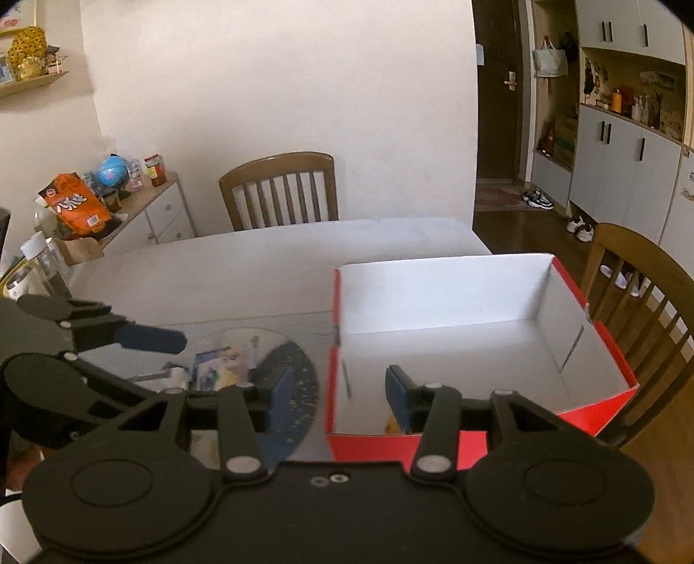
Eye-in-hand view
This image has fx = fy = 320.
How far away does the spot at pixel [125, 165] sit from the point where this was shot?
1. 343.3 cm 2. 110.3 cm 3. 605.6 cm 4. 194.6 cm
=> 2. 110.3 cm
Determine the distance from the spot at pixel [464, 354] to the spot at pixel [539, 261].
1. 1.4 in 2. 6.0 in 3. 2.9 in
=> 2. 6.0 in
